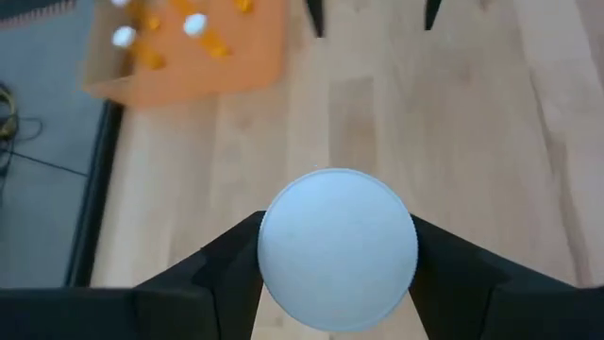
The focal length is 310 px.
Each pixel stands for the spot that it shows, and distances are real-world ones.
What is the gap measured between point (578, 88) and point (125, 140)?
50.2 cm

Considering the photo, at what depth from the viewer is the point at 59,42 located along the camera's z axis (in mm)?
2075

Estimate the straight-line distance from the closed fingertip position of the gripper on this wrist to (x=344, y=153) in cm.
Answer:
20.5

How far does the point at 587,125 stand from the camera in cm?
24.7

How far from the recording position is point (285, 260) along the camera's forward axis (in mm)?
84

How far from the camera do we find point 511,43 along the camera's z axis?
0.936ft

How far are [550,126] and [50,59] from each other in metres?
2.74

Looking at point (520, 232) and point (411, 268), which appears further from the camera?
point (520, 232)

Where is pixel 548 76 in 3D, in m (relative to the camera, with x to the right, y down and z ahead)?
(0.216, -0.086, 0.267)

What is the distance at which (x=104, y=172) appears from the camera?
1.296 ft

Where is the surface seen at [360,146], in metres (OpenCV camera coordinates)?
(0.056, -0.026, 0.305)

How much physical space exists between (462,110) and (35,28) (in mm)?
3045

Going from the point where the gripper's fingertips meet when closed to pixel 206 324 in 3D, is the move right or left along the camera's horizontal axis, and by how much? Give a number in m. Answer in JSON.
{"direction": "left", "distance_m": 0.028}

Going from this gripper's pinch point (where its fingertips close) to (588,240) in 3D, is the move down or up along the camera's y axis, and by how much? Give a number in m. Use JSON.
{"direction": "down", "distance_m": 0.031}

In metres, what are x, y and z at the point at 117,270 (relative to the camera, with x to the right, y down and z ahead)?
(-0.220, 0.115, 0.357)

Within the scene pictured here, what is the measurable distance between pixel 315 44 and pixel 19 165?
7.550 ft

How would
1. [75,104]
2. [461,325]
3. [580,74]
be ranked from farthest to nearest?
[75,104]
[580,74]
[461,325]

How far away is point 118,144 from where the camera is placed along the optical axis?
416mm

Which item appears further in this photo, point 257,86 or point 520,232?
point 257,86

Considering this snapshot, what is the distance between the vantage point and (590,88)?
25.4 centimetres

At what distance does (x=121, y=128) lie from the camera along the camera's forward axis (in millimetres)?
422

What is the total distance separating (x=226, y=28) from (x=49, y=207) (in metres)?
1.83

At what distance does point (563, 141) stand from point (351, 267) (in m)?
0.27

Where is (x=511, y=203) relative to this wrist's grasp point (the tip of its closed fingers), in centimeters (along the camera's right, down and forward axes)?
(16.0, 0.6, 13.9)

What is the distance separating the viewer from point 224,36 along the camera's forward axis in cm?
41.0

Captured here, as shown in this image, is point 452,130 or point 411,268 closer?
point 411,268

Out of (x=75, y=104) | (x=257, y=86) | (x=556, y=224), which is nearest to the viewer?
(x=556, y=224)
